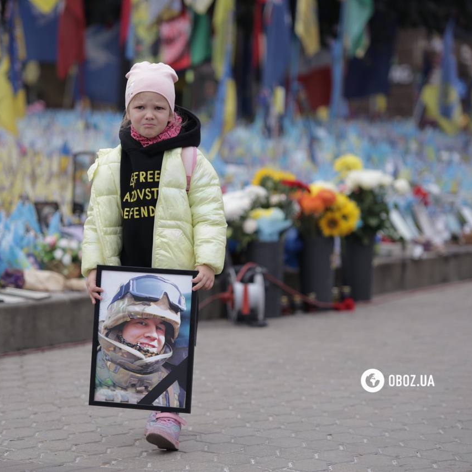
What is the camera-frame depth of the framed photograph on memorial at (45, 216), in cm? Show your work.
Edges: (43, 201), (43, 232)
True size parallel to the image plane ≈ 28.3 cm
Size in the image = 232 − 201 = 31 px
Focal length ≈ 970 px
Distance = focal length × true size ÷ size in the image = 970 × 28.3 ÷ 31 = 885.5 cm
